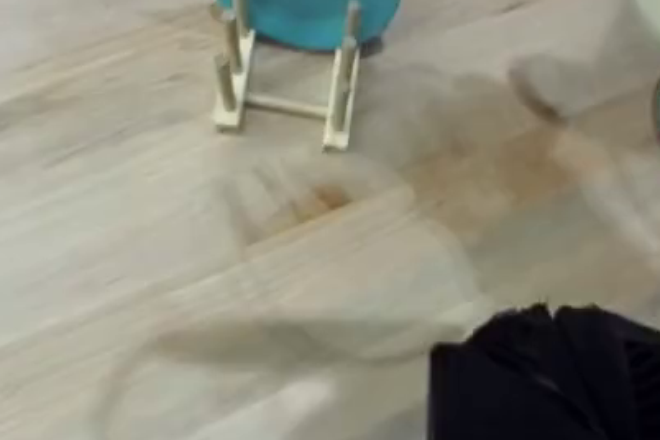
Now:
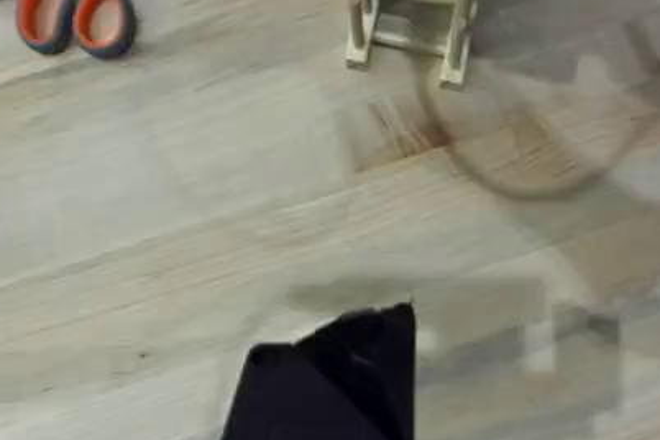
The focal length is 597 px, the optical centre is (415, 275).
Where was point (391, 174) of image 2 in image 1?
[288, 243]
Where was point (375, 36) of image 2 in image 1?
[247, 98]
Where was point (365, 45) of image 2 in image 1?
[237, 107]
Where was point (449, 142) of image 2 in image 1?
[347, 202]
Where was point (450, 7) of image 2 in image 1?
[330, 65]
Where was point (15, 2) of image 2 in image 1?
out of view
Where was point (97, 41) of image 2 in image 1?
out of view
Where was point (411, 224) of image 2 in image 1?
[315, 295]
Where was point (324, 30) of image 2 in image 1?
[189, 93]
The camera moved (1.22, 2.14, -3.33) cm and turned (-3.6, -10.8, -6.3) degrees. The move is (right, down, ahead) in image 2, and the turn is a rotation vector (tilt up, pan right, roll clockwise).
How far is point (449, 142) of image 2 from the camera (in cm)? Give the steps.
Same point in image 1: (347, 202)
Lens distortion: small
Corrected for the turn = (347, 202) rotated by (3.6, 10.8, 6.3) degrees = (470, 163)
Disparity in x = 470 - 449 = 21 px
Pixels from centre = 470 - 415 = 55 px
Depth = (focal length * move right - pixels from centre * move ahead) / disparity = (597 * 1.22 - 55 * (-3.33)) / 21 = (728.34 - (-183.15)) / 21 = 911.49 / 21 = 43.4 cm
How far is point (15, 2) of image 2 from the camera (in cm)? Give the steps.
Same point in image 1: out of view, so can't triangulate
Depth by eye ≈ 42.2 cm
